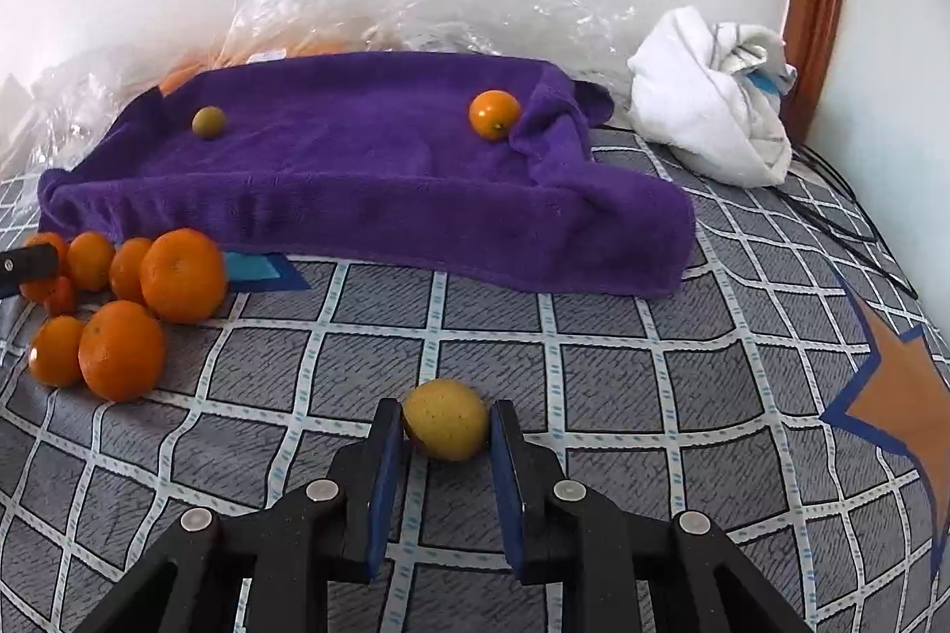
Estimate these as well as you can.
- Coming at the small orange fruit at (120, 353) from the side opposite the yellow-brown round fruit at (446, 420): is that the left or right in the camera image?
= left
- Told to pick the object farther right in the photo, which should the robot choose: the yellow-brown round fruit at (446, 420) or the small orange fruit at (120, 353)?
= the yellow-brown round fruit
